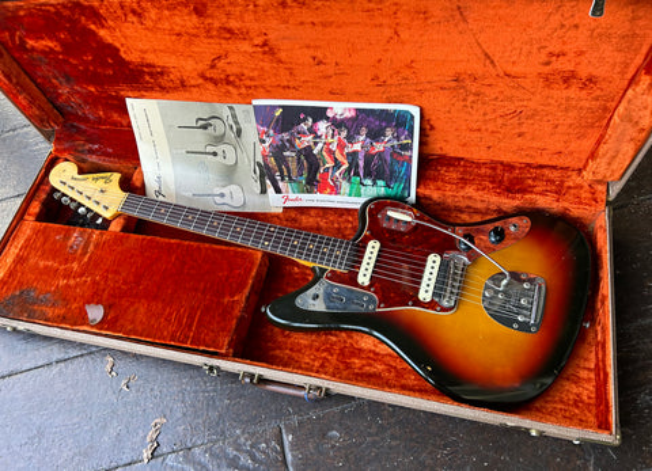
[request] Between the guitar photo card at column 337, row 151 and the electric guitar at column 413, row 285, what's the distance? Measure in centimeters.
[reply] 28.4 cm
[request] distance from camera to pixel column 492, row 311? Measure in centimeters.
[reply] 101.8 cm
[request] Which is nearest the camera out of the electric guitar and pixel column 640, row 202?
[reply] the electric guitar
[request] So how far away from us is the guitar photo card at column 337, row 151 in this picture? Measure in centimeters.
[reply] 113.0 cm
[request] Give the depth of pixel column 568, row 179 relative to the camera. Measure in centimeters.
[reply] 108.3 cm
